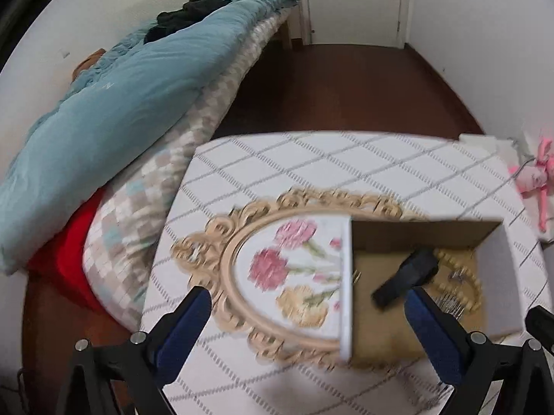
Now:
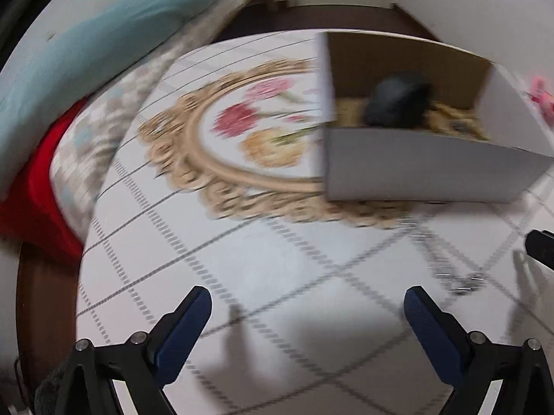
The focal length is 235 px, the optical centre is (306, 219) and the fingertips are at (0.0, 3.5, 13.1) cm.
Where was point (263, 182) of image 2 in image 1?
[296, 339]
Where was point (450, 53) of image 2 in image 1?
[456, 224]
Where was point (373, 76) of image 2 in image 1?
[388, 240]
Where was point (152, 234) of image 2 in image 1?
[209, 364]
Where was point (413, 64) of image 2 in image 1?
[423, 234]
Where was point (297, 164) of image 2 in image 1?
[321, 325]
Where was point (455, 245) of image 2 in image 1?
[430, 381]
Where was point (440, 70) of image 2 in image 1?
[446, 235]
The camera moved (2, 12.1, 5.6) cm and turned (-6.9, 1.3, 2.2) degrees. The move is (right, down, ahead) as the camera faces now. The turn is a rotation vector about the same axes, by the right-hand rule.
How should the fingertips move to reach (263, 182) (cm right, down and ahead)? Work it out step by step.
Match in image 1: (296, 339)
Lens distortion: too large to triangulate
Estimated depth: about 17.0 cm
Right of the camera = (x - centre x) * depth / focal length = (263 - 306) * 17.0 / 235 = -3.1 cm
Down from the camera = (y - centre y) * depth / focal length = (182 - 219) * 17.0 / 235 = -2.7 cm
Offset = (right, down, depth) - fingertips = (-3.1, -2.7, 17.0) - (0.0, 3.5, 13.1) = (-3.1, -6.2, 3.9) cm
If I closed now, would that point be between the fingertips? no
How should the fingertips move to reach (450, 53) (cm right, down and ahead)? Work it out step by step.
Match in image 1: (456, 224)
Lens distortion: too large to triangulate
Estimated depth: about 13.9 cm
Right of the camera: about 12.8 cm
Down from the camera: about -14.7 cm
Offset = (right, down, depth) - fingertips = (12.8, -14.7, 13.9) - (0.0, 3.5, 13.1) = (12.8, -18.2, 0.8) cm
If I closed now, would that point be between the fingertips? no
